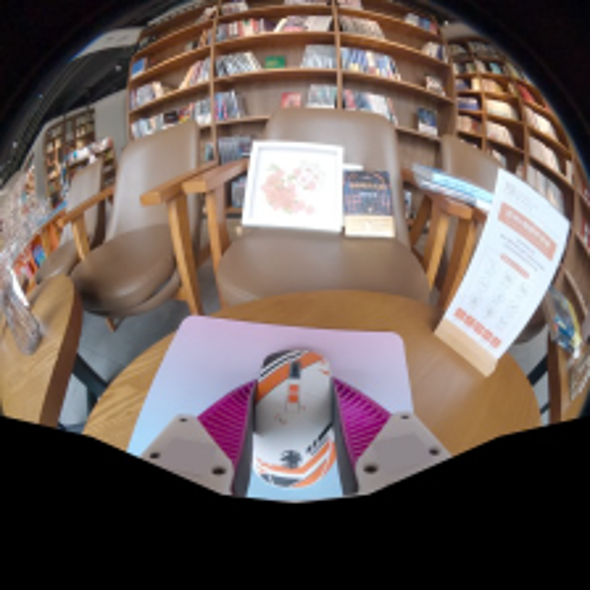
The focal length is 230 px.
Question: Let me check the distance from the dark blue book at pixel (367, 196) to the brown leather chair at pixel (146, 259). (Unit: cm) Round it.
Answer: A string stretched from the dark blue book at pixel (367, 196) to the brown leather chair at pixel (146, 259) would measure 67 cm.

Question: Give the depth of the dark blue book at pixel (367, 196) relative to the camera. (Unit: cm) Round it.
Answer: The z-distance from the camera to the dark blue book at pixel (367, 196) is 62 cm.

